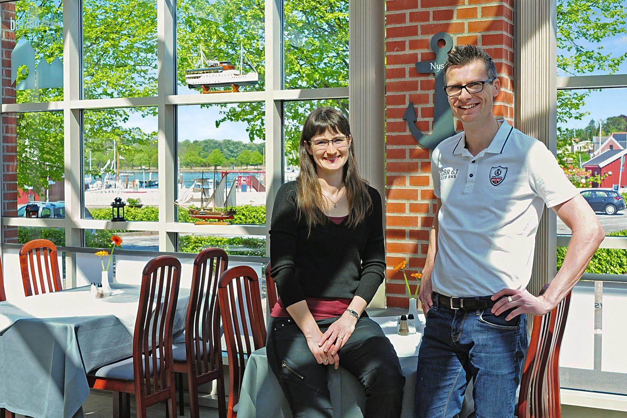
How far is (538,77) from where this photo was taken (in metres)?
3.36

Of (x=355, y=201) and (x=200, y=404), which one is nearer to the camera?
(x=355, y=201)

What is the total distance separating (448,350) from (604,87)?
2236 millimetres

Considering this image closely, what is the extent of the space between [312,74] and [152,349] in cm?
211

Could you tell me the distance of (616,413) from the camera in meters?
3.29

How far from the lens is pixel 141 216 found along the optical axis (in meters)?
4.80

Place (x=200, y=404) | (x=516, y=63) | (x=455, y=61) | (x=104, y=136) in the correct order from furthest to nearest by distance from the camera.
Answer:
(x=104, y=136) > (x=200, y=404) > (x=516, y=63) > (x=455, y=61)

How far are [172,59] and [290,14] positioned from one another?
39.6 inches

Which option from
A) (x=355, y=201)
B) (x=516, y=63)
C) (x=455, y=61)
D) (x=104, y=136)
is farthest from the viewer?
(x=104, y=136)

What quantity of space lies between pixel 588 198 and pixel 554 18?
106cm

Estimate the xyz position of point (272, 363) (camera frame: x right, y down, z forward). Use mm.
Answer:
(-156, 591, 2340)

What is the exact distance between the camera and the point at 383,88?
3760 mm

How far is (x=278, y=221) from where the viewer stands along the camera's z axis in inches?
96.0

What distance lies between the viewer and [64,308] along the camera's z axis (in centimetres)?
355

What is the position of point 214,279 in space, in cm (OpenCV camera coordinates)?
(-58, 42, 362)

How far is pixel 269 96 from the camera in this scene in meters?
4.26

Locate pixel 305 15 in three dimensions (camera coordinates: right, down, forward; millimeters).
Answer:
(-58, -1337, 4223)

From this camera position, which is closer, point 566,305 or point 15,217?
point 566,305

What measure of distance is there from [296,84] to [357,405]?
2.56 m

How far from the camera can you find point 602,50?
139 inches

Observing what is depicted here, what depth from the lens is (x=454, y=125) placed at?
3357 millimetres

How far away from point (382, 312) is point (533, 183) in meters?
1.54

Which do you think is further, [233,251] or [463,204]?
[233,251]
